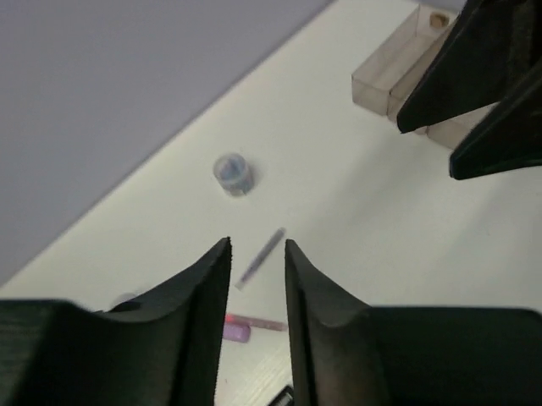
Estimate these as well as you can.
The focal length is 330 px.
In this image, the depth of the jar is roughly 0.559 m.
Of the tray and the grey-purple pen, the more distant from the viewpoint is the tray.
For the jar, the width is 0.058 m.
